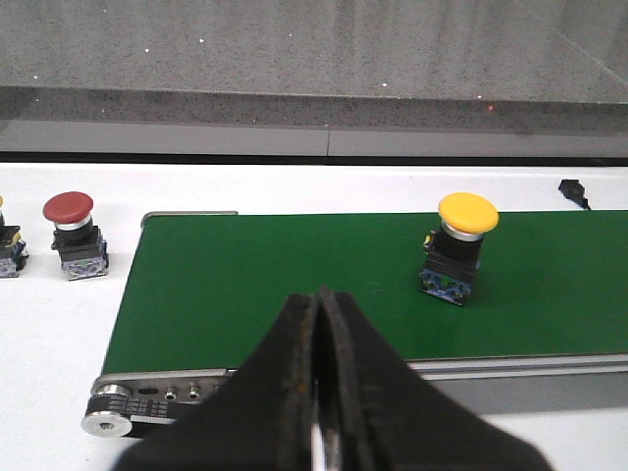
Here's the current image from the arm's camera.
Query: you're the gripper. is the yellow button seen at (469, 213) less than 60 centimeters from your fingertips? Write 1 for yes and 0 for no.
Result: 1
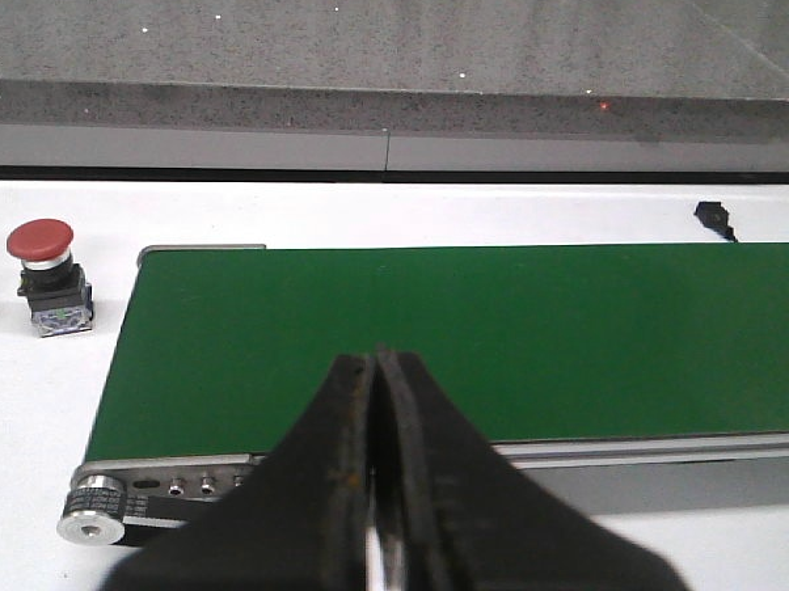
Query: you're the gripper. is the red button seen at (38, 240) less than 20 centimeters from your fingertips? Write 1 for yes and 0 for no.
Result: 0
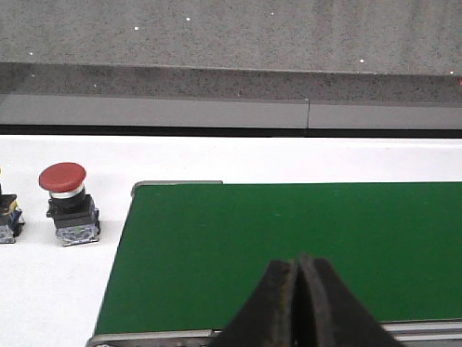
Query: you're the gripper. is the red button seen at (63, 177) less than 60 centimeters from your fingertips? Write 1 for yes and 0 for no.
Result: 1
